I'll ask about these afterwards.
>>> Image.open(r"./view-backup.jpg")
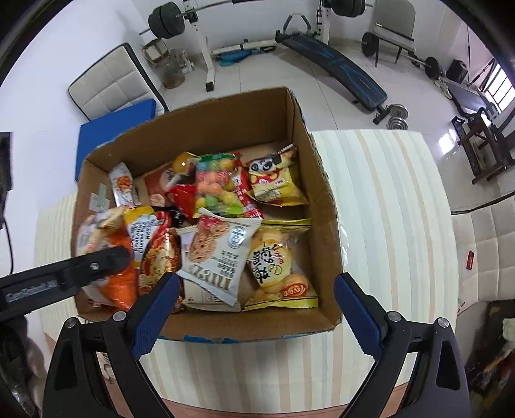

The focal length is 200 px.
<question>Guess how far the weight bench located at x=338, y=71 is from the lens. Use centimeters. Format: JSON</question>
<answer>{"estimate_cm": 97.5}</answer>
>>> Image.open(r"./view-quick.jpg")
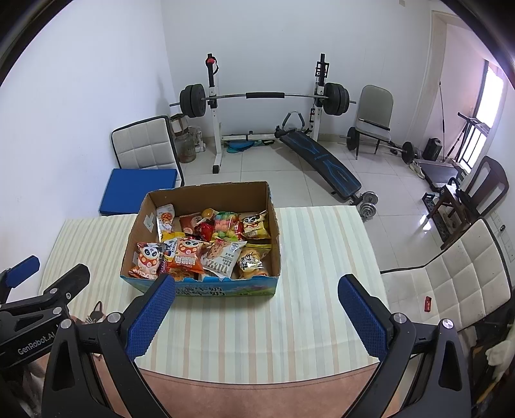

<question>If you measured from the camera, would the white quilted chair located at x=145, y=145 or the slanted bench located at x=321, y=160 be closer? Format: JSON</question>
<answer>{"estimate": "white quilted chair"}</answer>
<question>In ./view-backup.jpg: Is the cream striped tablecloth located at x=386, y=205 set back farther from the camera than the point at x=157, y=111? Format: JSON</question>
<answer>{"estimate": false}</answer>
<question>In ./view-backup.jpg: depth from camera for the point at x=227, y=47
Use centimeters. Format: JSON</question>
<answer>{"estimate_cm": 120.7}</answer>
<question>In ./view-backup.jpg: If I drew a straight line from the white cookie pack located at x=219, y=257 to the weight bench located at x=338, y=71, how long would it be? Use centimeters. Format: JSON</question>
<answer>{"estimate_cm": 139.2}</answer>
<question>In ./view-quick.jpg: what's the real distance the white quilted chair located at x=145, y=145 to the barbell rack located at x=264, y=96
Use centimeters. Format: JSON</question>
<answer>{"estimate_cm": 104.4}</answer>
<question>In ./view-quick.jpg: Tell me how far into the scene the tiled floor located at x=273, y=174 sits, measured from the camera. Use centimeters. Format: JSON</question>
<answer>{"estimate_cm": 175.6}</answer>
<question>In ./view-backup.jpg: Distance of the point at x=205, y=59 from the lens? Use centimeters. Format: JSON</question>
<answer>{"estimate_cm": 119.7}</answer>
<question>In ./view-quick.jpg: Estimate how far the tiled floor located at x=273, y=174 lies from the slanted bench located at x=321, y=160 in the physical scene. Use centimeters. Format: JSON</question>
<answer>{"estimate_cm": 44.4}</answer>
